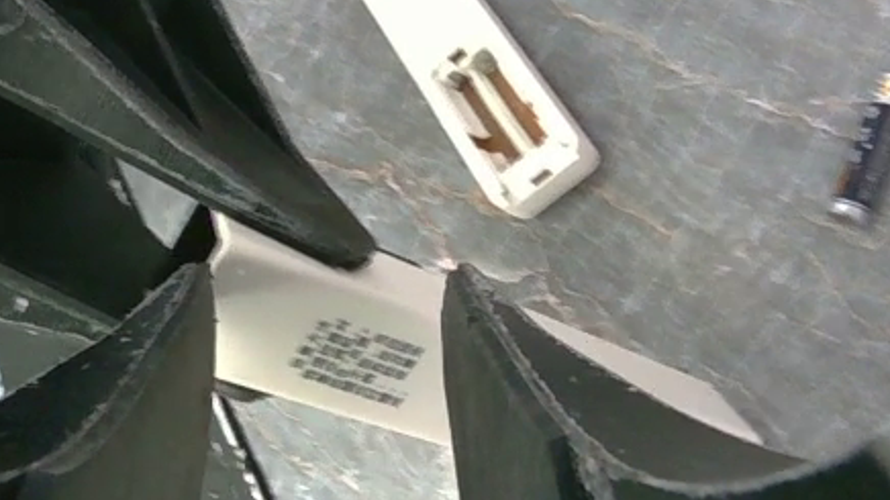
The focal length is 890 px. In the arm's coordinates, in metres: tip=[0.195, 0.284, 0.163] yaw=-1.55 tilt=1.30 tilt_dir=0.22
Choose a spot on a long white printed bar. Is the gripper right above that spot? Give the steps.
Long white printed bar: pixel (519, 141)
Where the gripper would land: (394, 301)
Error right in the picture ≈ -0.023 m (measured in the arm's xy plane; from this camera angle, the point appears right of the landing spot)
Error up in the picture ≈ 0.081 m
Picture right, in the arm's axes = (cos(yaw), sin(yaw)) = (cos(-1.55), sin(-1.55)) = (0.021, -1.000)
Picture up, in the arm's axes = (-sin(yaw), cos(yaw)) = (1.000, 0.021)
Move = error right × picture right + error up × picture up = -0.023 × (0.021, -1.000) + 0.081 × (1.000, 0.021) = (0.081, 0.025) m
Goal = tip + move = (0.195, 0.284) + (0.081, 0.025) = (0.276, 0.309) m
Length of the move = √(0.081² + 0.025²) = 0.085 m
Lined up (within 0.02 m)? 0.085 ≥ 0.02, so no
